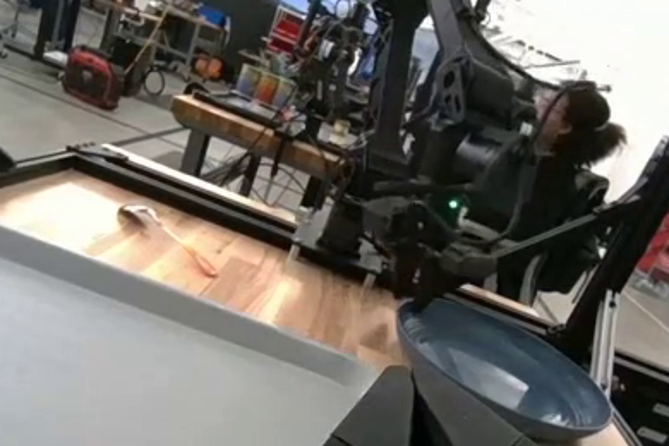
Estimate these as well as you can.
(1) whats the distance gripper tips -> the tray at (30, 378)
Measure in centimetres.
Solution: Approx. 32.4 centimetres.
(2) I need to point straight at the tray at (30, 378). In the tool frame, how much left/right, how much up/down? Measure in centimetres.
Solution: Left 22.0 centimetres; down 11.1 centimetres.
